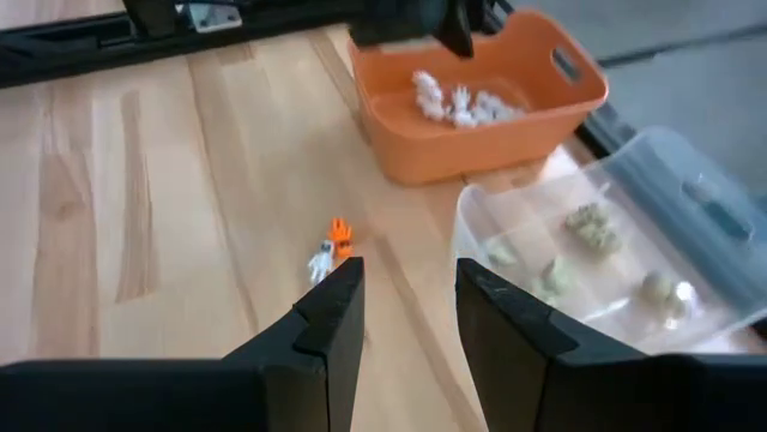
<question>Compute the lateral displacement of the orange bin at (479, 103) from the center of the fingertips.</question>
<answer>right 0.093 m</answer>
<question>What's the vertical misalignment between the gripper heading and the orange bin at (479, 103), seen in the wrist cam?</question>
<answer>up 0.021 m</answer>
